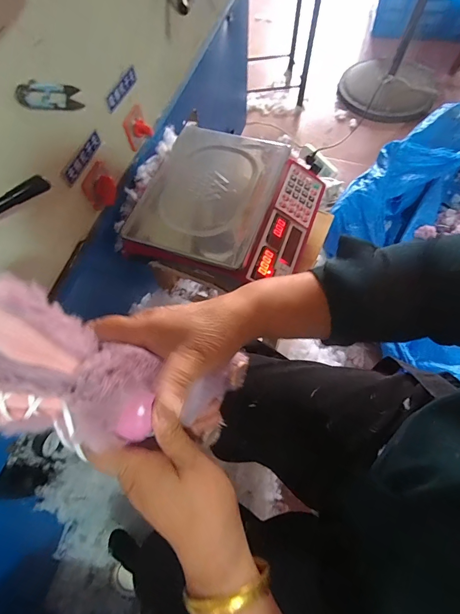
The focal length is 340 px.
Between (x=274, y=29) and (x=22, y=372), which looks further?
(x=274, y=29)

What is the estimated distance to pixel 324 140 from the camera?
141.5 cm

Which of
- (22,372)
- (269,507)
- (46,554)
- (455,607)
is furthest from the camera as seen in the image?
(269,507)

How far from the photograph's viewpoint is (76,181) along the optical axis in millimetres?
520

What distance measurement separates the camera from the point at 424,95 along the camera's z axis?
1.48 m

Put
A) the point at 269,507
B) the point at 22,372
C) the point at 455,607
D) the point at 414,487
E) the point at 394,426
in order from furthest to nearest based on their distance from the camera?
the point at 269,507 > the point at 394,426 > the point at 22,372 > the point at 414,487 > the point at 455,607

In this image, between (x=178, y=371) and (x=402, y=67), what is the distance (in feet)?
6.10

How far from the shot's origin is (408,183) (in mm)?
1190

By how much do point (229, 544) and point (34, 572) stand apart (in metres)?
0.69

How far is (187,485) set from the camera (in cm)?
23.2

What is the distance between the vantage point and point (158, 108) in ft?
2.25

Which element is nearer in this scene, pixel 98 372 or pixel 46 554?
pixel 98 372

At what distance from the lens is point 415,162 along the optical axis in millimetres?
1194

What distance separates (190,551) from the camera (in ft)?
0.75

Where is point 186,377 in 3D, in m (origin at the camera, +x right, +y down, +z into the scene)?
(-0.029, 0.047, 0.224)

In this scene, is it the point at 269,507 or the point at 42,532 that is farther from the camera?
the point at 269,507

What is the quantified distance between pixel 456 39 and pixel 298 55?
36.00 inches

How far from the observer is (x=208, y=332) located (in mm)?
251

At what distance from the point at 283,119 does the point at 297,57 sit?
0.28 m

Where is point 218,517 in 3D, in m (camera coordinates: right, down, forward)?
(-0.008, 0.146, 0.235)

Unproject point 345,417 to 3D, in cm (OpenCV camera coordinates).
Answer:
(14.4, 13.7, 42.3)

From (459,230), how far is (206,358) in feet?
4.08

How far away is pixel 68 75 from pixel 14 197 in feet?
0.72
